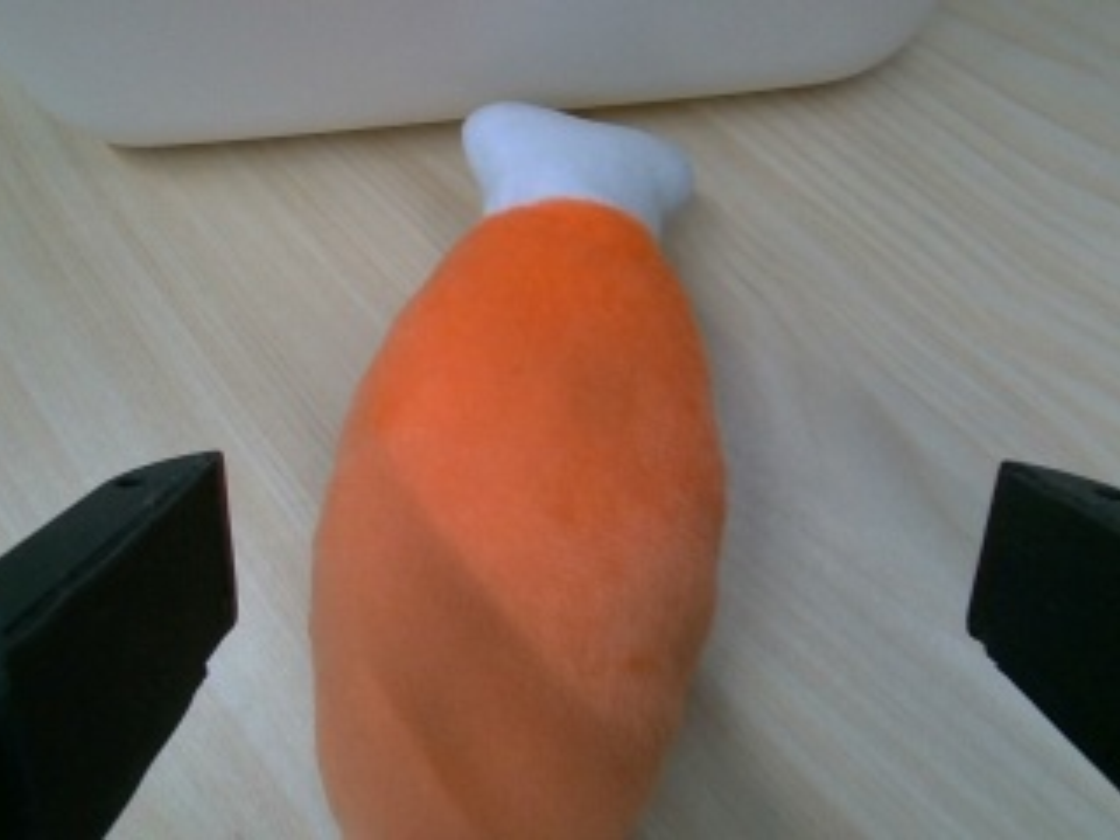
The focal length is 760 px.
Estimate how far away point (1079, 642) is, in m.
0.077
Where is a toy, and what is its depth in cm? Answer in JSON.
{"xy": [516, 544], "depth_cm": 11.9}
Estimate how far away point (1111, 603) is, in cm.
7.3
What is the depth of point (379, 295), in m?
0.195
